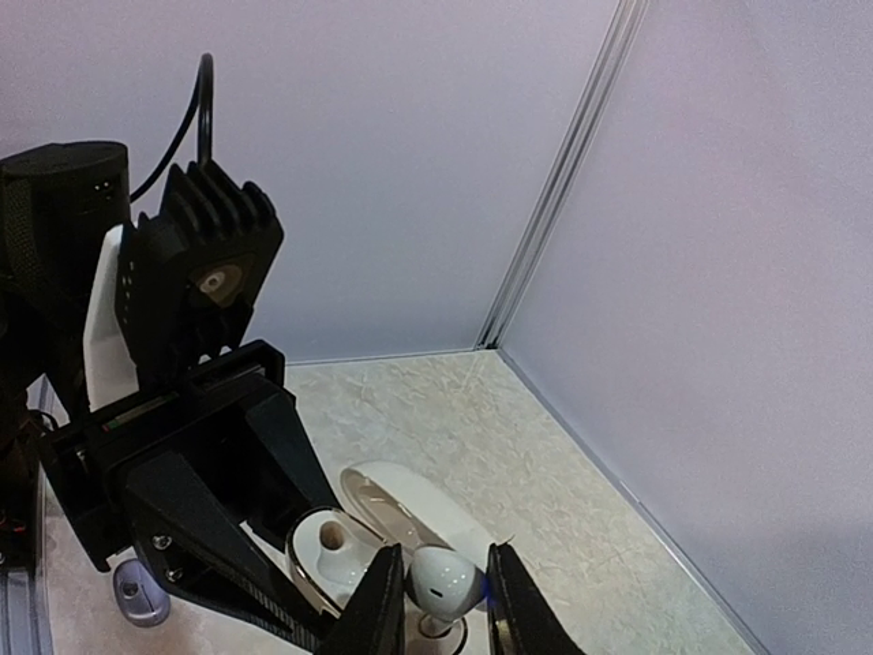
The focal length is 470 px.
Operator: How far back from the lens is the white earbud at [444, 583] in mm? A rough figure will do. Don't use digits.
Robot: eighty-eight millimetres
